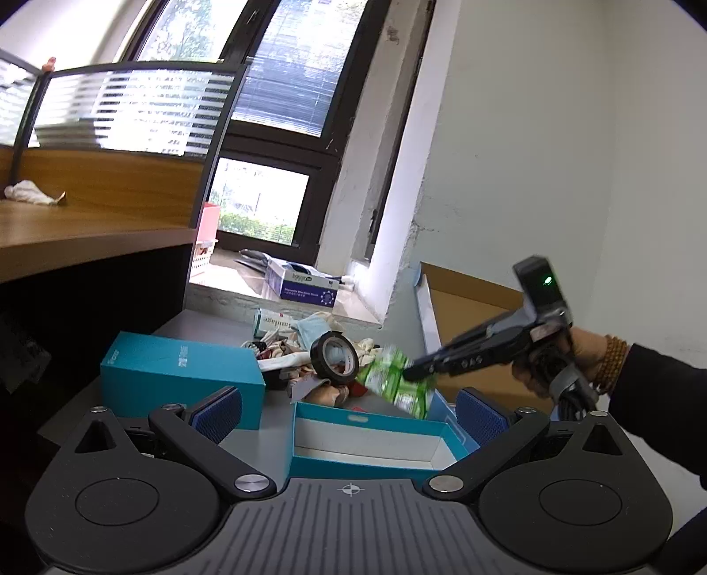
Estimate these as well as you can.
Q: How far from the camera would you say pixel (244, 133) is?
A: 135.5 cm
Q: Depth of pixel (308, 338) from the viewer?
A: 44.7 cm
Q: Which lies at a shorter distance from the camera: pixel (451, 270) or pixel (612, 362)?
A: Pixel (612, 362)
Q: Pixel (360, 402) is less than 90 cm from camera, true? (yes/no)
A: Yes
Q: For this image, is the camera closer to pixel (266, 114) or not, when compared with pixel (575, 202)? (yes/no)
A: No
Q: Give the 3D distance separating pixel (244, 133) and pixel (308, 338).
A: 133.2 cm
